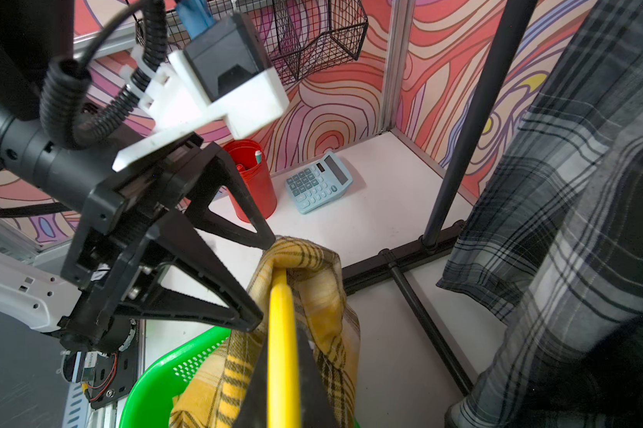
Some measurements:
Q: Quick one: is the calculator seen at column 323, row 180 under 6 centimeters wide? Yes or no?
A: no
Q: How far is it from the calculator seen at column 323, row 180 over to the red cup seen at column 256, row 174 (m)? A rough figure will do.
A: 0.18 meters
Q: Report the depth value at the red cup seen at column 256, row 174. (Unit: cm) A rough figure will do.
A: 53 centimeters
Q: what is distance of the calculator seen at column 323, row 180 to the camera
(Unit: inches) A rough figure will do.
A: 25 inches
